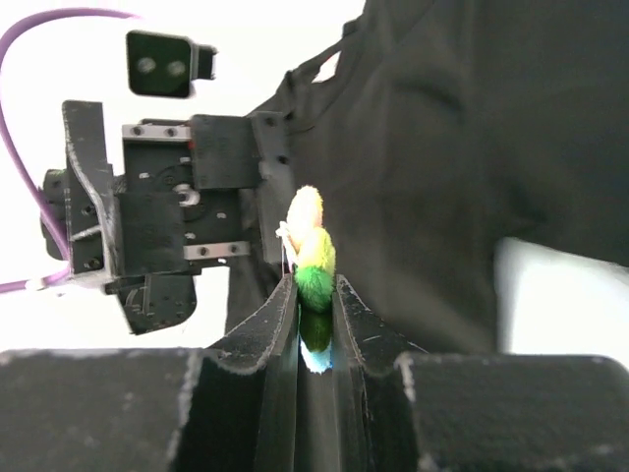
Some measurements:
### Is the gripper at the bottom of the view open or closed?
It is nearly closed, with its fingertips around a fuzzy colourful item.

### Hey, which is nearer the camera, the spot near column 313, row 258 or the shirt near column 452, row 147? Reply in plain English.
When the spot near column 313, row 258 and the shirt near column 452, row 147 are compared by distance to the camera, the closer is the spot near column 313, row 258.

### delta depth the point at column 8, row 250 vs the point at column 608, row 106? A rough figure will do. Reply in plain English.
The depth gap between the point at column 608, row 106 and the farther point at column 8, row 250 is 17 inches.

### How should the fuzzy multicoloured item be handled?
Hold it with a light grip so its soft, fuzzy surface isn't crushed.

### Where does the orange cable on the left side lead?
The cable there is purple, not orange; it runs to the black mechanical part.

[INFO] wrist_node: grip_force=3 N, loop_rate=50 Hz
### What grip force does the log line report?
The log line reports a grip force of 3 N.

